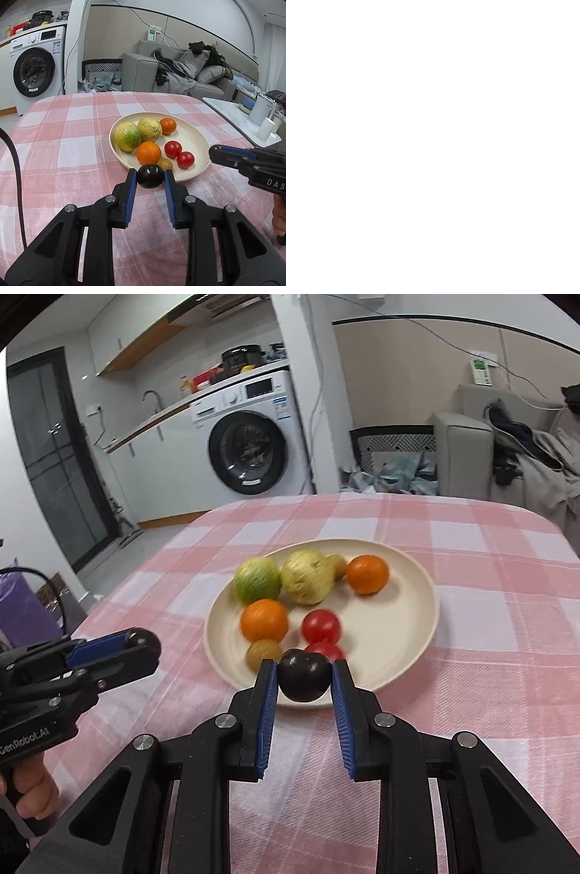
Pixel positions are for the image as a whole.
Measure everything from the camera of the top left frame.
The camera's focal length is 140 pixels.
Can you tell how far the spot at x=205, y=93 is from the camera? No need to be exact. about 52 inches
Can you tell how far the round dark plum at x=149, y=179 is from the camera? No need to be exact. about 5 inches
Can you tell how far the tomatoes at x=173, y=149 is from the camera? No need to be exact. about 9 inches
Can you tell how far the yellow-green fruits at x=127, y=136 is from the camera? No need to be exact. about 9 inches
